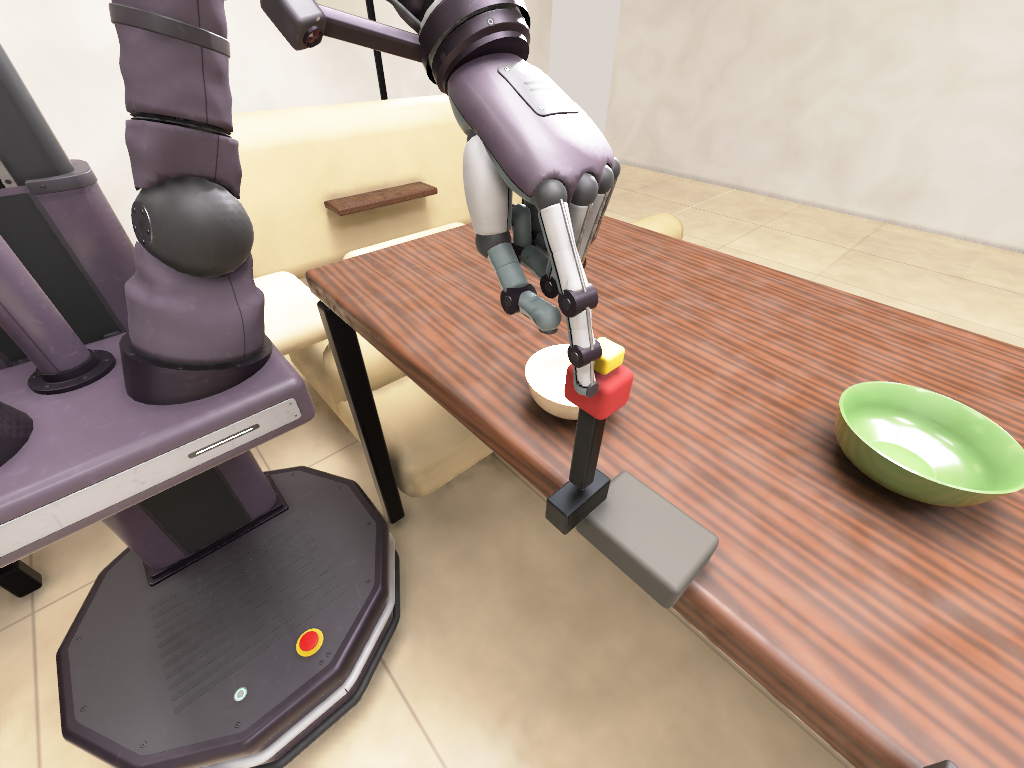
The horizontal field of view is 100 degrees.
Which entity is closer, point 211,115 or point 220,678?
point 211,115

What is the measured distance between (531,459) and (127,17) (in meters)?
0.571

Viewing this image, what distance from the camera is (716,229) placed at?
319.3 centimetres

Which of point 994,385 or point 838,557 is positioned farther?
point 994,385

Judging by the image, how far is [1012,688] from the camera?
11.89 inches

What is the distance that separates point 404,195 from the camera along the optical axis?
1.873 m

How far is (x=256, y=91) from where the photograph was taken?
2.348 m

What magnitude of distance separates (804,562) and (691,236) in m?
3.146

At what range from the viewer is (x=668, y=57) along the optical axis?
12.994ft

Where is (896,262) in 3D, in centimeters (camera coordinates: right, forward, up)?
(247.8, 275.2, 78.3)

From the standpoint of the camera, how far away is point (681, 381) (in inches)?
22.25

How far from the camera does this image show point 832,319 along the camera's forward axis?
69.0cm

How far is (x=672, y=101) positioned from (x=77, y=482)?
5.020m

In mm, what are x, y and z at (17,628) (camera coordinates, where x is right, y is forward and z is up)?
(-1212, 1047, -599)

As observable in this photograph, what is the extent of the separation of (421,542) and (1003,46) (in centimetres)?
431.1

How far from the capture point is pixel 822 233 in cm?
314.2

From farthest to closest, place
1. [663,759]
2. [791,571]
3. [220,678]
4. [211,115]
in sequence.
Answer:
[663,759] > [220,678] > [211,115] > [791,571]

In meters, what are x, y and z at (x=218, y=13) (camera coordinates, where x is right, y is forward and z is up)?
(-0.295, 0.428, 0.372)

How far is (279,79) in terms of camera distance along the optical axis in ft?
7.840

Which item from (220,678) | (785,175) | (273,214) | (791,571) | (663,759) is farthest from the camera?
(785,175)

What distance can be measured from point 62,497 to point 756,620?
672mm

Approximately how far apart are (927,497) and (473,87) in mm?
501

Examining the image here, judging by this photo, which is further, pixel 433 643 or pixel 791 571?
pixel 433 643
